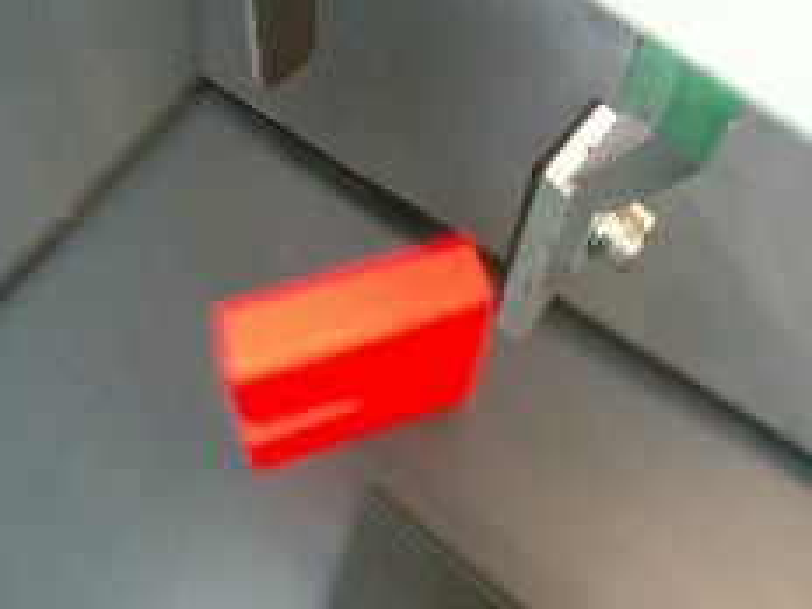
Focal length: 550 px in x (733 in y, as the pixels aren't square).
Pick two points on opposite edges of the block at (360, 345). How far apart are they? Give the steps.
True size ≈ 6.7 cm
Edges: (337, 272), (387, 428)
Size in the image = √((387 - 337)² + (428 - 272)²) = 164 px
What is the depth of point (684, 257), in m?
0.247
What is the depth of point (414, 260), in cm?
21.2
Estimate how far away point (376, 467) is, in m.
0.240
